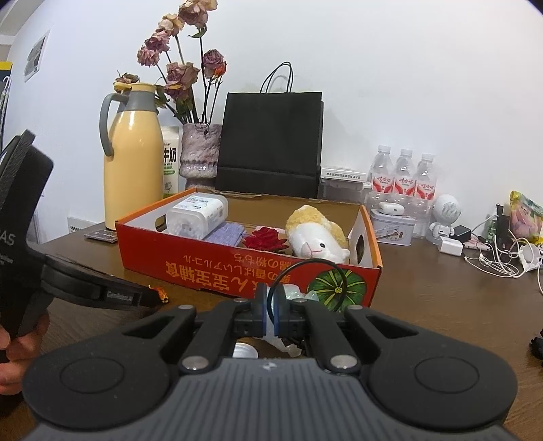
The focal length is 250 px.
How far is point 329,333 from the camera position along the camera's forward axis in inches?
2.76

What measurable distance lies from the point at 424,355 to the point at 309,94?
1.895ft

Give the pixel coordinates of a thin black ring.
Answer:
(311, 268)

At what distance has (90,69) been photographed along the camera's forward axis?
77.3 centimetres

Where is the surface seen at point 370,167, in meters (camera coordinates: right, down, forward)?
(0.267, -0.159, 0.630)

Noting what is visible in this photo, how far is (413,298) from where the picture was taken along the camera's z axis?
298 millimetres

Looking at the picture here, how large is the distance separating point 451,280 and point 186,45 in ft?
3.188

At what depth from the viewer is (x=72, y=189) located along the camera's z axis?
3.184 ft

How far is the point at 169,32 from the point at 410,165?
0.720m

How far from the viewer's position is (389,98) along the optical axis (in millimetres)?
563

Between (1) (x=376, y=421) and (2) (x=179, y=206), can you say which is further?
(2) (x=179, y=206)

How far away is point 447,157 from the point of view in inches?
21.88

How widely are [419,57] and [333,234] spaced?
613 millimetres

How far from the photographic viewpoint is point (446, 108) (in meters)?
0.520

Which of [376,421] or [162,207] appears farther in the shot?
[162,207]

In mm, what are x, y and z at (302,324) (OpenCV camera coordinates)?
(12, 36, 88)

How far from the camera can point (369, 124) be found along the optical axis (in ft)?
1.969
